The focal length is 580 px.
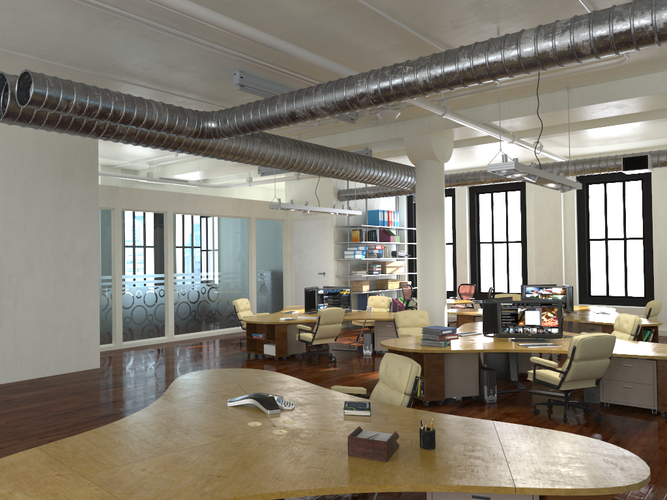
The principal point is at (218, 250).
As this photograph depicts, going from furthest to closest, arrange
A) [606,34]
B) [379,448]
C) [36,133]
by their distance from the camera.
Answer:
[36,133] → [606,34] → [379,448]

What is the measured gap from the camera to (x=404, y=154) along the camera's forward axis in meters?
13.5

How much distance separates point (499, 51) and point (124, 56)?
4334 millimetres

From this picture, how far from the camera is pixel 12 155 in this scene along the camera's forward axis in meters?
9.17

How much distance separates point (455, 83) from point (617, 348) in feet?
14.7

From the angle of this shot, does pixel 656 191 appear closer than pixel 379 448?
No

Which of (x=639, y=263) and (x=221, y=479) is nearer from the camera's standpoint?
(x=221, y=479)

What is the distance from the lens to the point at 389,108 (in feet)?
31.6

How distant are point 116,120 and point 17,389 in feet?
15.1

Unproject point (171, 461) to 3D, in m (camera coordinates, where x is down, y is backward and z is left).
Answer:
(1.21, -3.30, 0.27)

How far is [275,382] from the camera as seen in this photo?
5.40 meters

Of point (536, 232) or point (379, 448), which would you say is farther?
point (536, 232)

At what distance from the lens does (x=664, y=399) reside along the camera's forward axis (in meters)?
6.67

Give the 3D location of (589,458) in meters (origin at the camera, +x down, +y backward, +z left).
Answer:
(1.19, -3.29, -2.12)

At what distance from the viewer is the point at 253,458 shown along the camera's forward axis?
132 inches

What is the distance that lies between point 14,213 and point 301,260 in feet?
30.0

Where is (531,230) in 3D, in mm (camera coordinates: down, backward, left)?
(-533, -15502, -8402)

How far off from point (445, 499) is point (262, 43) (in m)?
4.28

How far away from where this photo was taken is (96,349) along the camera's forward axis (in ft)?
33.5

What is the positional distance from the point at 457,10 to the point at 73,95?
4.02 metres

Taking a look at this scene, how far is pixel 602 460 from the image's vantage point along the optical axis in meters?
3.25

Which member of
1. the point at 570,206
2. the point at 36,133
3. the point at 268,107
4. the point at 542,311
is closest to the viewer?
the point at 268,107

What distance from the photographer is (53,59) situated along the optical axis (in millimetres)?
7272
